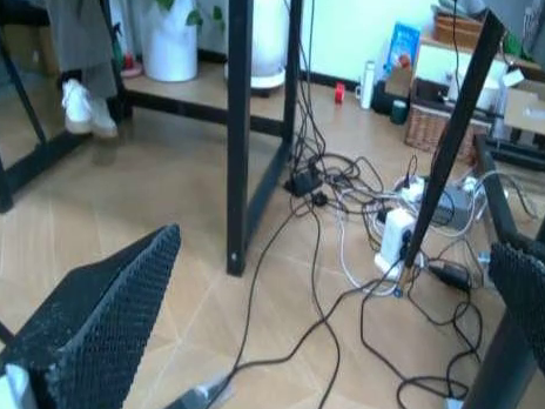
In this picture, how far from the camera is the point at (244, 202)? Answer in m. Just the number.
1.15
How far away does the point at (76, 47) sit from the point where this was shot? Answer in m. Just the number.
1.57
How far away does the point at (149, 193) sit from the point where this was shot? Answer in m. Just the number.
1.57
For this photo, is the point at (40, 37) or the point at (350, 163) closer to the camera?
point at (350, 163)
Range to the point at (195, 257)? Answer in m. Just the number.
1.30
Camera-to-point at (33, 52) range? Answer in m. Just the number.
2.37
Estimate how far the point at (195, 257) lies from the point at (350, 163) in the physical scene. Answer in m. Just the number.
0.91
